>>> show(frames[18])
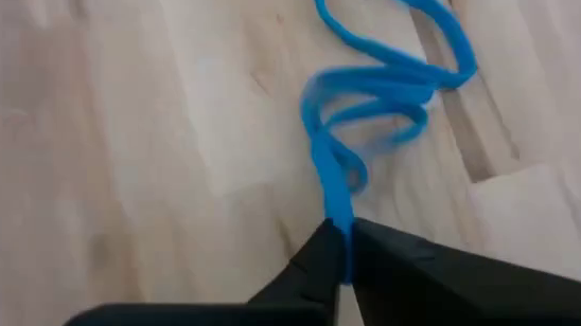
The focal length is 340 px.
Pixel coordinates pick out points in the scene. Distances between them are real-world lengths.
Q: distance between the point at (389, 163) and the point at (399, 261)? I'd say 6.4 cm.
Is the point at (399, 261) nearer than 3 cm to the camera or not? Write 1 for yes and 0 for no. 0
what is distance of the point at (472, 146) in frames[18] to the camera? Looks like 12.3 cm.
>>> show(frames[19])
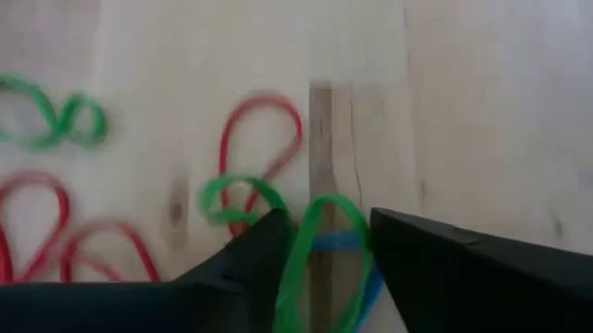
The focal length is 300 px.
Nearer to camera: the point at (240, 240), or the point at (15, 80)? It's the point at (240, 240).
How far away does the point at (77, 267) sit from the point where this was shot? It's about 10.6 cm away.
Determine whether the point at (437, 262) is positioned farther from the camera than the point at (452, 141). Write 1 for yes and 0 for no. 0
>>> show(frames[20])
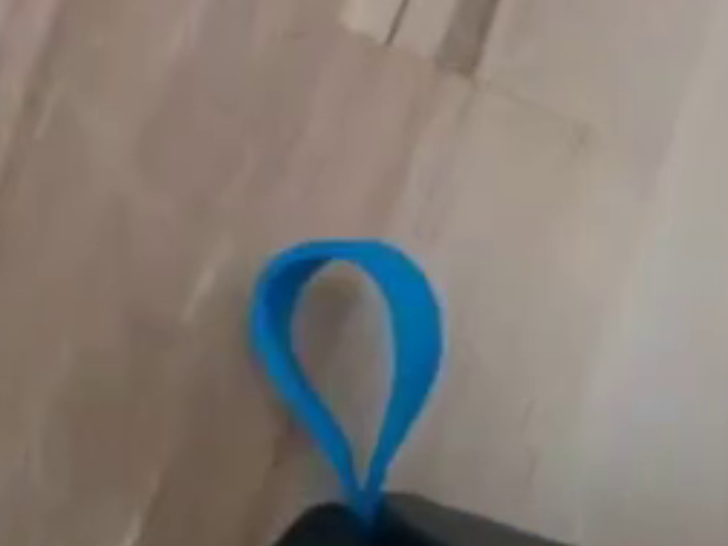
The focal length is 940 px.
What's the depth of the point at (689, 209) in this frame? Looks like 11.3 cm.
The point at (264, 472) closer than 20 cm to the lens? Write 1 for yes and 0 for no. 1
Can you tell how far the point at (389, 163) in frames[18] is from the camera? About 12.1 cm.
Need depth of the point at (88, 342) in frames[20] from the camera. Looks like 9.7 cm.
